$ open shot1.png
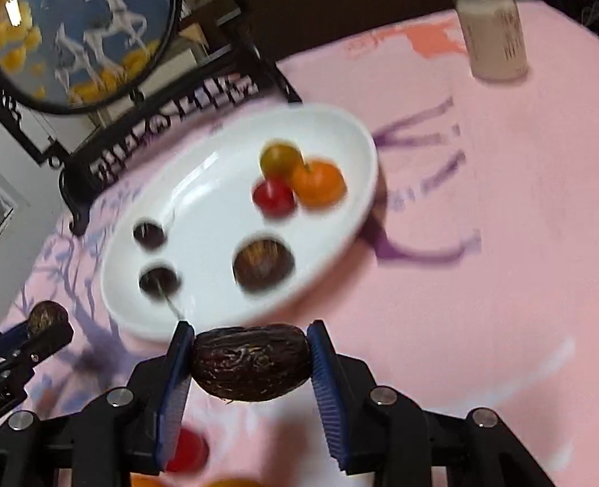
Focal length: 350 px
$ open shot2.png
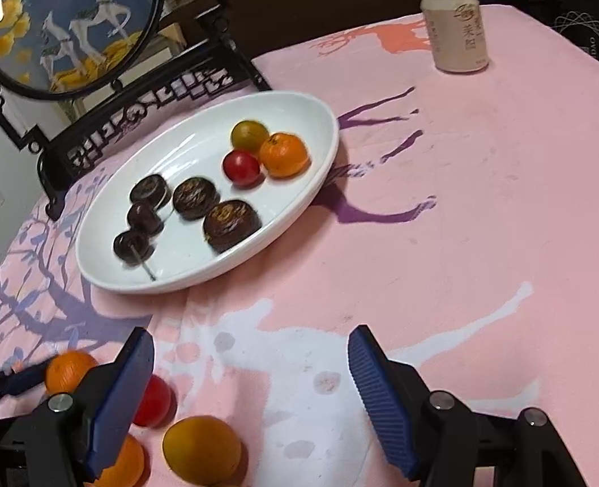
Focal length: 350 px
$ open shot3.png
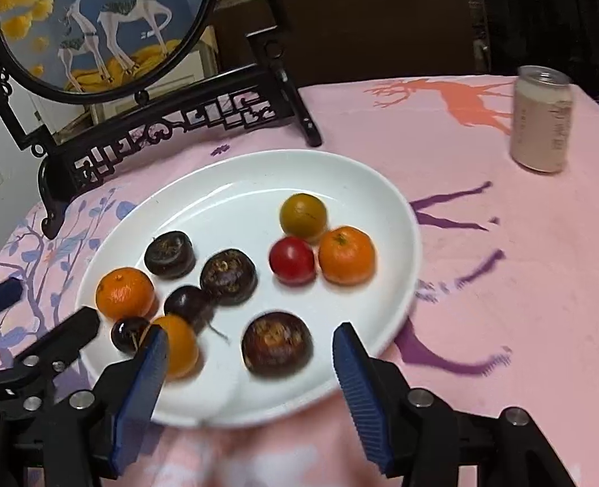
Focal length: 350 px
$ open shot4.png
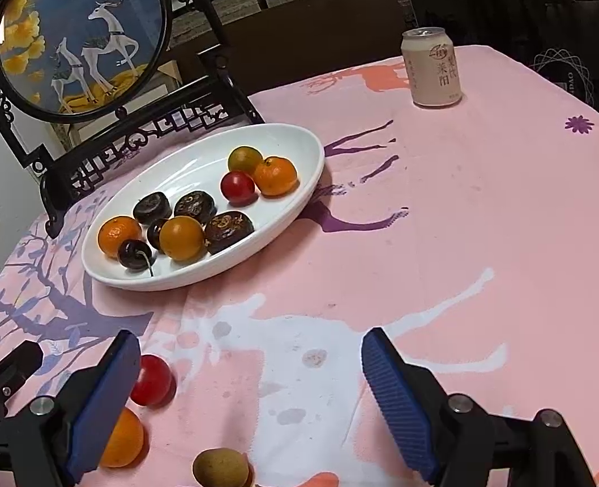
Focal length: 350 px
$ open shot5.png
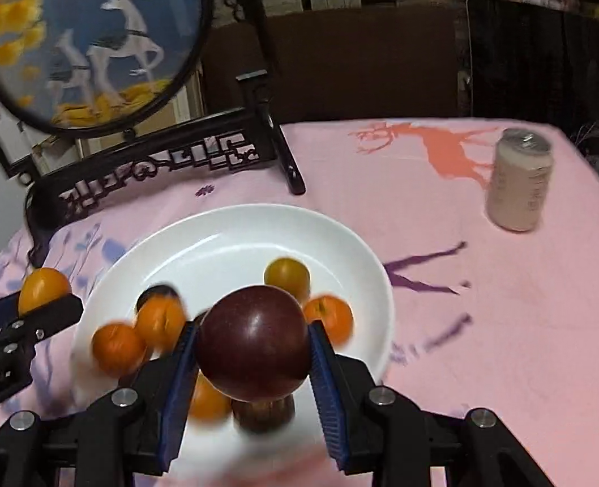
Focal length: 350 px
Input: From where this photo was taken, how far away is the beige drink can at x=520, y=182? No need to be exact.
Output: 0.27m from the camera.
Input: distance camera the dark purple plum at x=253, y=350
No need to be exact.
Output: Maybe 0.10m.
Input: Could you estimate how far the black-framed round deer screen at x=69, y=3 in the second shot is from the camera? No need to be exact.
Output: 0.32m, roughly.
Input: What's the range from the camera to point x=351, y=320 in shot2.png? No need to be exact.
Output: The depth is 0.18m.
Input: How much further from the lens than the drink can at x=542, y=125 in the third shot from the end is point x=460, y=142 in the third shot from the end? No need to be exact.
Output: 0.09m.
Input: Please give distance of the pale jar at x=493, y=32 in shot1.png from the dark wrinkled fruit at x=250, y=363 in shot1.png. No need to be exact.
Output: Best guess: 0.33m.
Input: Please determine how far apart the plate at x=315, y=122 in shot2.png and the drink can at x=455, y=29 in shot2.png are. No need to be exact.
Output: Roughly 0.18m in a straight line.
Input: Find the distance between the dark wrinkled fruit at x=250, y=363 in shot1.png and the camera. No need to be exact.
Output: Approximately 0.11m.
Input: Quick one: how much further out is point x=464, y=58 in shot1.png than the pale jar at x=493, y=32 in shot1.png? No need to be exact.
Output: Approximately 0.09m.
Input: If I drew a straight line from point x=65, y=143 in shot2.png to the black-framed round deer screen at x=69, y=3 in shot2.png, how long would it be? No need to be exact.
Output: I'd say 0.23m.
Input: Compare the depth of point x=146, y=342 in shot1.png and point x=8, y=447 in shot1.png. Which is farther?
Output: It's point x=146, y=342 in shot1.png.
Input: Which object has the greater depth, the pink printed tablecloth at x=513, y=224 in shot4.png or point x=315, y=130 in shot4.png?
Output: My answer is point x=315, y=130 in shot4.png.
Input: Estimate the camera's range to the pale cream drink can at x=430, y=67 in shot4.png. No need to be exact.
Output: The pale cream drink can at x=430, y=67 in shot4.png sits about 0.34m away.
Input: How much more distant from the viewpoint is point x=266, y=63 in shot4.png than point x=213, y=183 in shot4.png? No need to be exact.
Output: Looks like 0.72m.
